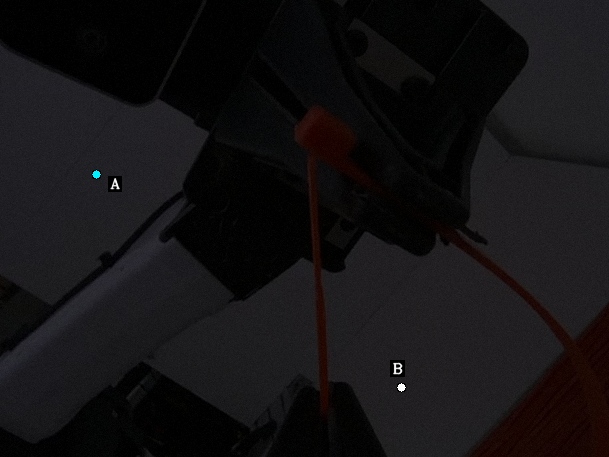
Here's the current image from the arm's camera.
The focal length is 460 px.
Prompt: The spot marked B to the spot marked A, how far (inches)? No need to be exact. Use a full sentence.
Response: distance from the spot marked B to the spot marked A is roughly 24 inches

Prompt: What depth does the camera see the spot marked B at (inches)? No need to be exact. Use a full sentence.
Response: Along the camera's viewing axis, the spot marked B is 28 inches out.

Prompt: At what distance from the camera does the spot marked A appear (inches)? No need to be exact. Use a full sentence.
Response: The spot marked A lies at roughly 30 inches from the camera.

